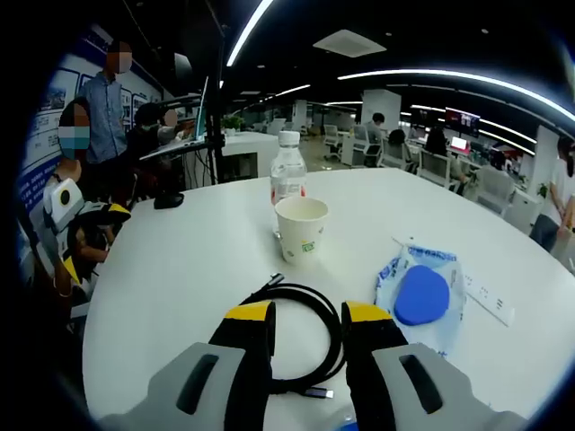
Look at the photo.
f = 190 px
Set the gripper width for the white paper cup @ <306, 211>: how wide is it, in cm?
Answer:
5.9 cm
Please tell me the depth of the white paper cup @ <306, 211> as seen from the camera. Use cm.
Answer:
28.2 cm
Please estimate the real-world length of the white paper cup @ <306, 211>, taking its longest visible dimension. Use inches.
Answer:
3.9 in
